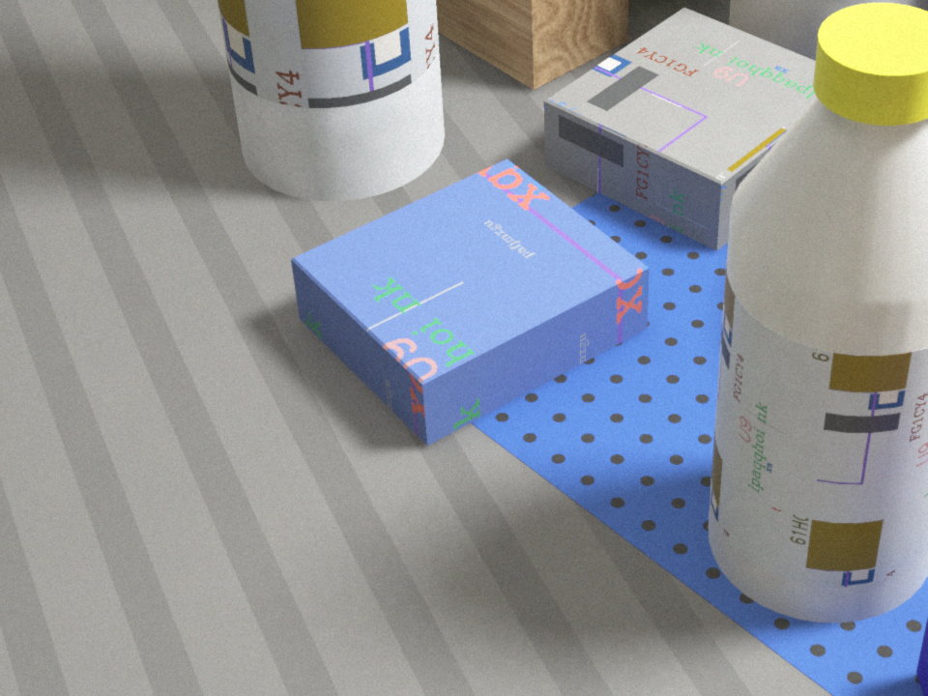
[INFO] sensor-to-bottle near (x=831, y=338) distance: 402 millimetres
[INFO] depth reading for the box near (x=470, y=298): 535 millimetres
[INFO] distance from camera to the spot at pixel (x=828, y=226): 392 millimetres
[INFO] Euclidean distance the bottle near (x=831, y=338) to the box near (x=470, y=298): 157 millimetres
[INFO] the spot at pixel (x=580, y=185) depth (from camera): 621 millimetres
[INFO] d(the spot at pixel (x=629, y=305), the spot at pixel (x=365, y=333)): 85 millimetres
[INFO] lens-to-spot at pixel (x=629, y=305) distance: 548 millimetres
